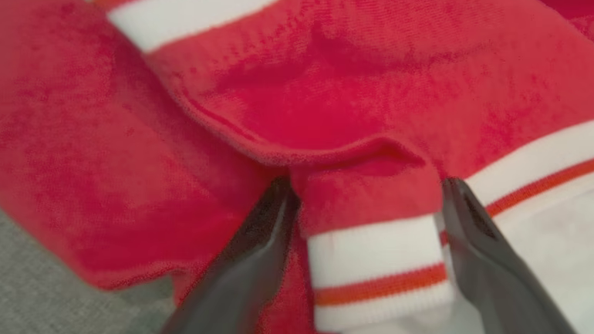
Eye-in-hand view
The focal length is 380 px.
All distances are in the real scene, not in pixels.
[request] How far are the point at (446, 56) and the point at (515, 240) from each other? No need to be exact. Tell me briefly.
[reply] I'd say 2 inches.
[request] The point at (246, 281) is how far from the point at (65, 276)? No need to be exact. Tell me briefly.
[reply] Roughly 3 inches in a straight line.
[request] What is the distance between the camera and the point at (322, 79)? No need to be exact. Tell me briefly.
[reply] Estimated at 4 inches.
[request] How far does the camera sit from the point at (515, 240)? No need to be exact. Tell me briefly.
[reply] It's 4 inches away.
